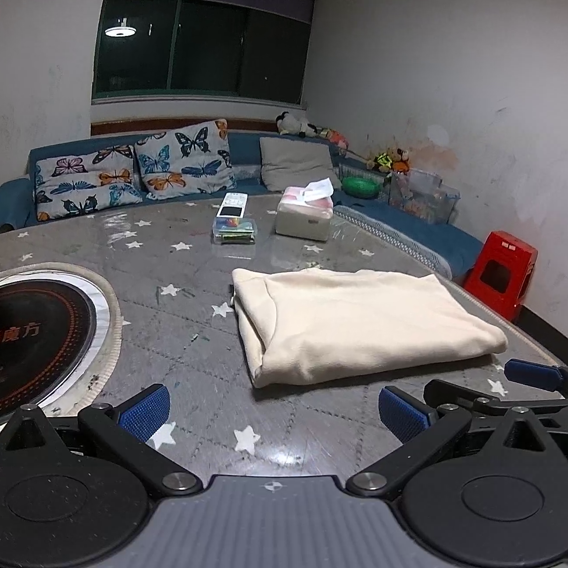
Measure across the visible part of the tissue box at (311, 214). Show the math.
Physical span ≈ 8.7 cm
Edge pixels: (277, 208), (331, 219)
Span in the image = sqrt((331 - 277)^2 + (219 - 208)^2) = 55 px
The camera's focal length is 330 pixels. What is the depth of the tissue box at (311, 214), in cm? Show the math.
Depth = focal length * physical span / span in the image = 330 * 8.7 / 55 = 52.2 cm
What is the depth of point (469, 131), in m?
1.626
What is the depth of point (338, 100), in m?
2.499
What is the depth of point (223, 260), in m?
0.425
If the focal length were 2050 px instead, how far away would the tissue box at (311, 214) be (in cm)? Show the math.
Depth = focal length * physical span / span in the image = 2050 * 8.7 / 55 = 324.3 cm
